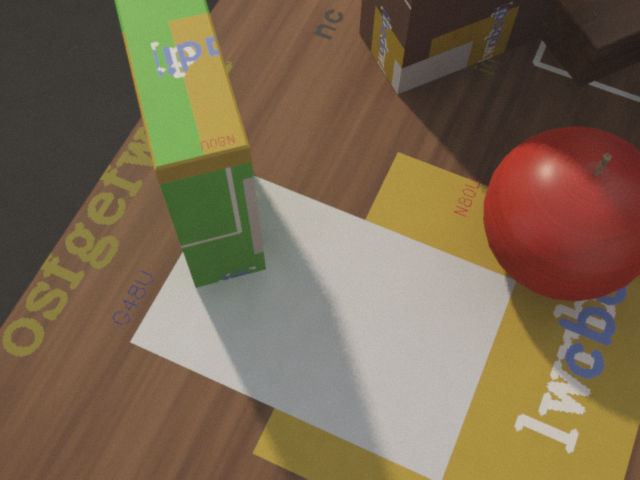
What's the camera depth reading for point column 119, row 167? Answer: 33.1 cm
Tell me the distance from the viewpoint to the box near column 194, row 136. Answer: 23.3 cm
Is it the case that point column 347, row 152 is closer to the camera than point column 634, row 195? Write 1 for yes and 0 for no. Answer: 0
